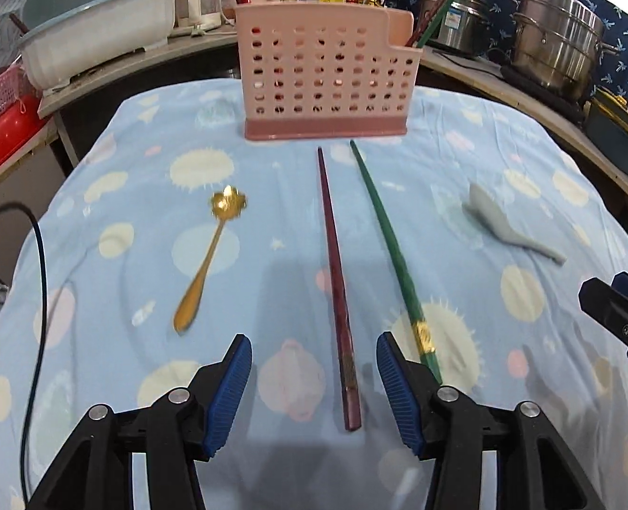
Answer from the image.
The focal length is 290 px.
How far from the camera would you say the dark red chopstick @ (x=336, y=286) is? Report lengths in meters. 0.175 m
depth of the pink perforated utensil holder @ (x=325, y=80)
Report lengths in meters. 0.243 m
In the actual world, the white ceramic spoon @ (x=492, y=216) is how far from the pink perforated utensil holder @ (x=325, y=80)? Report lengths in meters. 0.192 m
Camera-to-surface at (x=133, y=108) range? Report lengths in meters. 0.346 m
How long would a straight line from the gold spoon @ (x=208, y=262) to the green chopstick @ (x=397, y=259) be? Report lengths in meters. 0.124 m
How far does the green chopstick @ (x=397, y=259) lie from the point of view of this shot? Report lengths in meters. 0.186 m
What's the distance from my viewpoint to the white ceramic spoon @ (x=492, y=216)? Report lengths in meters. 0.199 m
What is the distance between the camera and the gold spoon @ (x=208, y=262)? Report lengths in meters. 0.182 m
